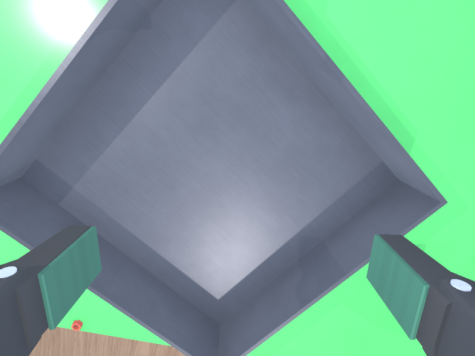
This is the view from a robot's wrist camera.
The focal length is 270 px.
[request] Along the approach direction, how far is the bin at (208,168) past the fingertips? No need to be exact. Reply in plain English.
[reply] About 14 cm, forward only.
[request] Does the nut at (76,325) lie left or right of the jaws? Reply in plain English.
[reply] Easy: left.
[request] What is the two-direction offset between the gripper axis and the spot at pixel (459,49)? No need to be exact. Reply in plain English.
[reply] Translate 18 cm right and 10 cm up.
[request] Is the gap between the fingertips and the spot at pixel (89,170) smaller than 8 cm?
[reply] Nope.
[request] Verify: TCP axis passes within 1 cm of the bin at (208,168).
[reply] Nope.
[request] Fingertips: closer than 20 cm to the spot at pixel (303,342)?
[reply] Nope.
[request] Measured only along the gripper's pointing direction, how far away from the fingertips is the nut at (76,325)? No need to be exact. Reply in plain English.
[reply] Estimated 15 cm.
